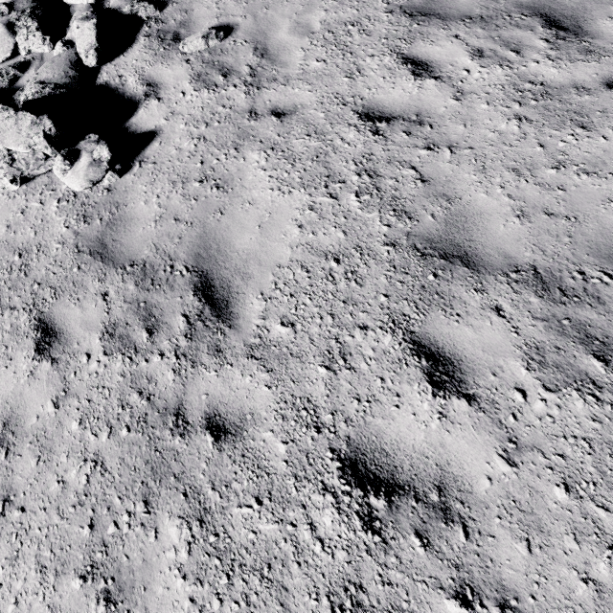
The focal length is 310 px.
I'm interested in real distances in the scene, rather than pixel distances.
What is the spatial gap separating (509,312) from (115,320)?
3980mm

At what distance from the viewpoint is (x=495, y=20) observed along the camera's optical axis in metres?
4.37

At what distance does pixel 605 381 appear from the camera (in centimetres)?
238

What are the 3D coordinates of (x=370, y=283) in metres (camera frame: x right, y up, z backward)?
(0.63, 0.23, -3.04)

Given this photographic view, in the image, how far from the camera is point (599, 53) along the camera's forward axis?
151 inches

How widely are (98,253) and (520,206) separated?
4861 mm

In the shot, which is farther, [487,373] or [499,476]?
[487,373]

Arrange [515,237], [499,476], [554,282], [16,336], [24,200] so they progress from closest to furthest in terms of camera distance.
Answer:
[499,476] → [554,282] → [515,237] → [16,336] → [24,200]

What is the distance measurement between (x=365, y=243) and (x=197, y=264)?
75.4 inches

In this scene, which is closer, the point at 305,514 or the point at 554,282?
the point at 305,514

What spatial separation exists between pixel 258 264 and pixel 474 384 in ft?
7.80

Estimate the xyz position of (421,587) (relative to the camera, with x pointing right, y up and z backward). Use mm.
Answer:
(783, -1906, -2078)

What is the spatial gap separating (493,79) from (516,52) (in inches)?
23.7

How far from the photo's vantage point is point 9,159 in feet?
14.5

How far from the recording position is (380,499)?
2.32m

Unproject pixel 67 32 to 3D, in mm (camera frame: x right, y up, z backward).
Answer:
(-4480, 5145, -5746)

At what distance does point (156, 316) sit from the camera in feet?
11.0

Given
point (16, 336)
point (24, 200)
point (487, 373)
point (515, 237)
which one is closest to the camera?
point (487, 373)

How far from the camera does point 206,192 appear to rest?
3.98 m

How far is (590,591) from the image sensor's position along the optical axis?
1.92 m

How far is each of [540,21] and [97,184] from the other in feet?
21.5

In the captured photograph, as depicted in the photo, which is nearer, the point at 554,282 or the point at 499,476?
the point at 499,476

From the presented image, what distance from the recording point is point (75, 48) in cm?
536
